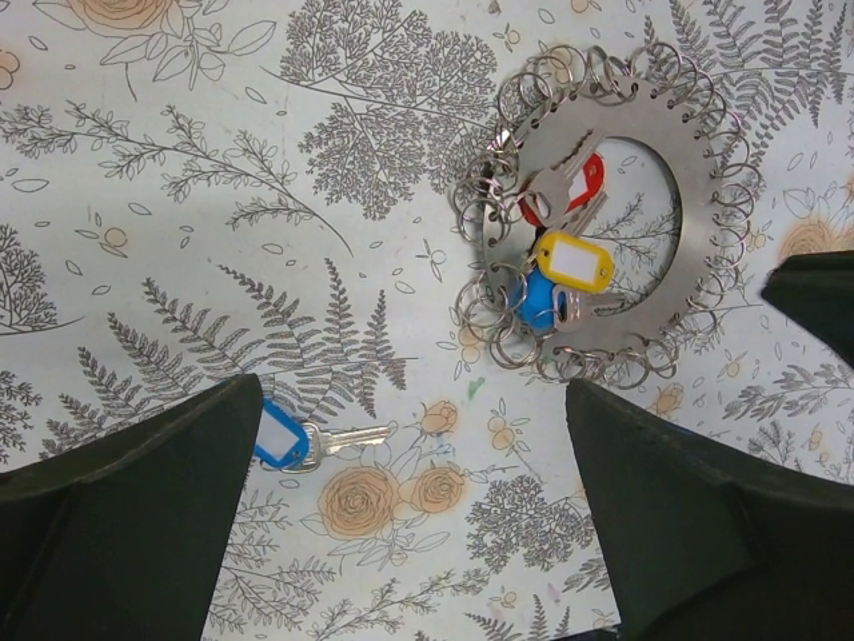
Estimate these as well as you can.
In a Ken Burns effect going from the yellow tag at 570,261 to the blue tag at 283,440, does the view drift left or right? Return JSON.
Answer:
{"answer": "left"}
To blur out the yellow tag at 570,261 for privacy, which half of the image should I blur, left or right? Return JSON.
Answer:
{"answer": "right"}
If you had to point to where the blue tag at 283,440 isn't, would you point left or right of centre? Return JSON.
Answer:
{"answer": "right"}
